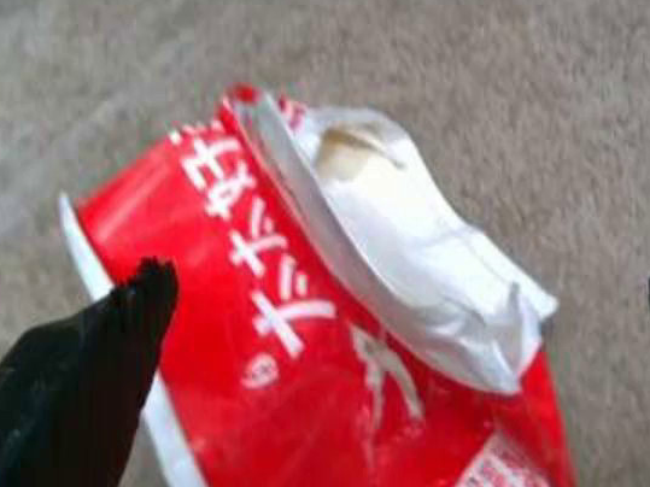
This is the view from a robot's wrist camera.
Which is nearer to the camera, would you say: the wrapper at (356, 394) or the point at (34, 428)?
(1) the wrapper at (356, 394)
(2) the point at (34, 428)
Answer:
2
Camera-to-point at (247, 440) range?
(1) 0.332 m
(2) 0.153 m
(3) 0.071 m
Answer:
2
Give me the range from the camera to the point at (359, 70).
(1) 0.934 m
(2) 0.233 m
(3) 0.117 m
(4) 0.467 m
Answer:
2
